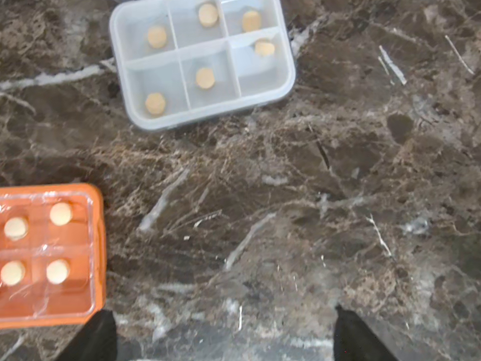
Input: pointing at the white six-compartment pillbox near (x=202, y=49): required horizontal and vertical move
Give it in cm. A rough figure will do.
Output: Needs 1 cm left and 5 cm up to point at the white six-compartment pillbox near (x=202, y=49).
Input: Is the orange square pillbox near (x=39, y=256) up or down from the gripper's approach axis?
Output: To aim directly at the orange square pillbox near (x=39, y=256), the end effector must shift, in its own frame, down.
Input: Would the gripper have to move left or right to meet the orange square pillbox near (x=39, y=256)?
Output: From what I can see, left.
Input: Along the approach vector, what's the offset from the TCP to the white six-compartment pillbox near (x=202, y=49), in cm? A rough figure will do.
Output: Around 12 cm to go.
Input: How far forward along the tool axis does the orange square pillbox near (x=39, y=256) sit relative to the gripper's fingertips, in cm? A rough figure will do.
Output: That'd be 7 cm.
